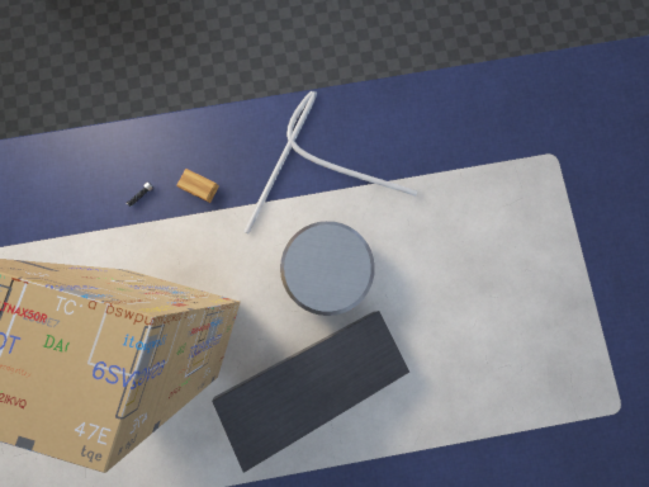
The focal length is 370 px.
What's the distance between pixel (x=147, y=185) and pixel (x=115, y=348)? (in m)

0.227 m

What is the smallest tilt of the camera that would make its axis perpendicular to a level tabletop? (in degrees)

7 deg

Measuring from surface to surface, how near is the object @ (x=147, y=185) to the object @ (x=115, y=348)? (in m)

0.062 m

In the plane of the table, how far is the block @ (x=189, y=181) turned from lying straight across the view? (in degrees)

26 deg

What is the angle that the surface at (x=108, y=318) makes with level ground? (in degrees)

0 deg

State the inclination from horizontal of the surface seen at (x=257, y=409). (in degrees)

12 deg

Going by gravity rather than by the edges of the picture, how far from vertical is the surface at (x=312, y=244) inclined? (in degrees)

90 deg

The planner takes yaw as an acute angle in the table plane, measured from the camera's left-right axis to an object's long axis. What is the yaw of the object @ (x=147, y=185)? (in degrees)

43 deg

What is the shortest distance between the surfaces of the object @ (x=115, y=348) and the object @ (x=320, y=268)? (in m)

0.047 m

